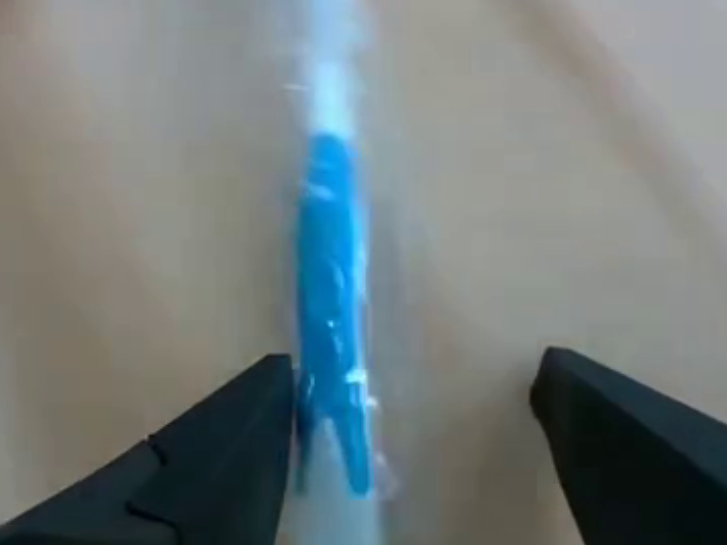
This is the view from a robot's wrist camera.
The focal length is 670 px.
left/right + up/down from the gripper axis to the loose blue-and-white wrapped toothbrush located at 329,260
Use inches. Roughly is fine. Left 1 in, then up 1 in
